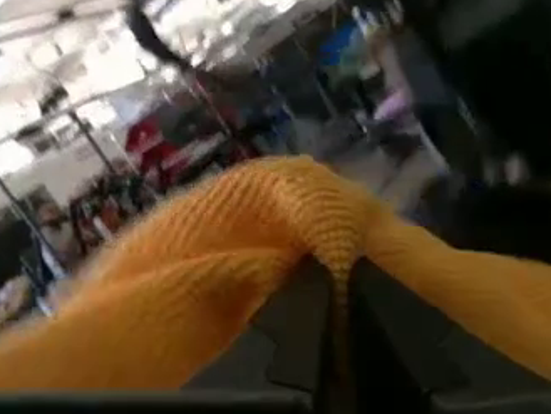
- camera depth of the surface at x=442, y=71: 0.197 m
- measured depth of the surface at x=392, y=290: 0.085 m
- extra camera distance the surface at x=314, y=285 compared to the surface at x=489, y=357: 0.023 m
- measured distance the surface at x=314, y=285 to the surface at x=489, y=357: 0.030 m
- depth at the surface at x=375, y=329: 0.078 m
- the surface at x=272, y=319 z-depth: 0.075 m
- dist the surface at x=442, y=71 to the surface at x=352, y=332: 0.137 m
